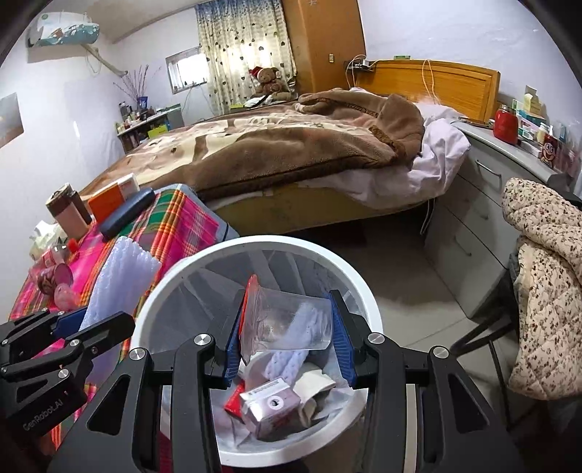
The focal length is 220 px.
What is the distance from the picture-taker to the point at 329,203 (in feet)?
2.141

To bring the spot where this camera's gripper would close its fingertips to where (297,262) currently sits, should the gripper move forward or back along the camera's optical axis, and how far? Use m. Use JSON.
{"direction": "forward", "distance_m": 0.132}

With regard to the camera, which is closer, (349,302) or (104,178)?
(349,302)

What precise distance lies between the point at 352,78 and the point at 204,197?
5.727ft

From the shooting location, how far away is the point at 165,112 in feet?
6.309

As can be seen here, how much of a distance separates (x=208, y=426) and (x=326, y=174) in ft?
2.010

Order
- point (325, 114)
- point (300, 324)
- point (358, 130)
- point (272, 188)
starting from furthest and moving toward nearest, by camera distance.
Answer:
point (325, 114), point (358, 130), point (272, 188), point (300, 324)

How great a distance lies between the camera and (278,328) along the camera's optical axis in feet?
0.291

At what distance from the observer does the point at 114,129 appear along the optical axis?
173.9cm

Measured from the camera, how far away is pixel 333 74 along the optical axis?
153.3 cm

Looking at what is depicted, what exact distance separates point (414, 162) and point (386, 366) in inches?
24.94

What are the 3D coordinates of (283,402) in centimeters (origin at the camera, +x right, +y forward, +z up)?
(-0.2, 17.4, -15.4)

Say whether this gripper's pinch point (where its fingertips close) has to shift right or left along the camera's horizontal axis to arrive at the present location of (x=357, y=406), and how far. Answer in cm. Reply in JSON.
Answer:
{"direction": "right", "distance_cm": 4.8}

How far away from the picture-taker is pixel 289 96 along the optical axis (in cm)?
212.3

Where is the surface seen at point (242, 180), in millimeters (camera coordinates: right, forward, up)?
(-121, 611, 173)

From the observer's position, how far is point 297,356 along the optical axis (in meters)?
0.224

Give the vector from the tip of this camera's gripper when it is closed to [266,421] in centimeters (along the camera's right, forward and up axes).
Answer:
(-1.8, 2.7, -13.0)

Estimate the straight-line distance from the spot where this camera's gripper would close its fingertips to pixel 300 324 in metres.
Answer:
0.037

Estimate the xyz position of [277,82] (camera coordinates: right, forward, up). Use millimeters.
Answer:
(-88, 2059, 1790)

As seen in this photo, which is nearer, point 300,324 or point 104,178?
point 300,324

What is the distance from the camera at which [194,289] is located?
255mm

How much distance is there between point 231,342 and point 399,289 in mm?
795

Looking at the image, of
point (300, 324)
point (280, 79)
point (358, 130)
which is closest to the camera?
point (300, 324)

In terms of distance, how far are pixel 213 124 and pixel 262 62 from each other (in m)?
1.359

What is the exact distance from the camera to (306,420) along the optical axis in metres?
0.187

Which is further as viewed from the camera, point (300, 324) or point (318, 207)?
point (318, 207)

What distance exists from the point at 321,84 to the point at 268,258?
1944 millimetres
